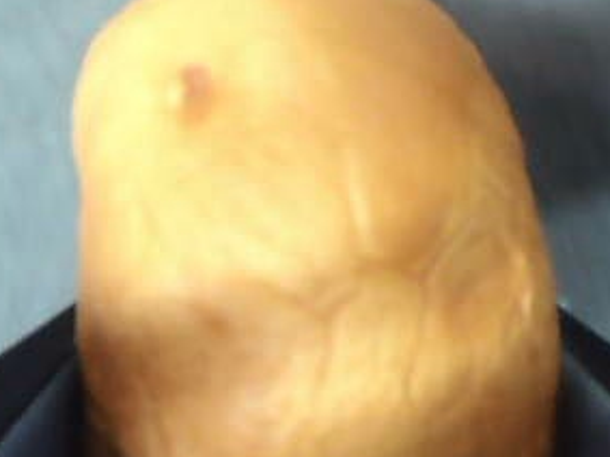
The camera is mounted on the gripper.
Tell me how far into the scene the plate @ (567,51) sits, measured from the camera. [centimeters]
I don't see a plate.
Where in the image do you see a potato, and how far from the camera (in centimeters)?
(307,261), 8.5 cm
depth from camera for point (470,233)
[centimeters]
9.2 cm
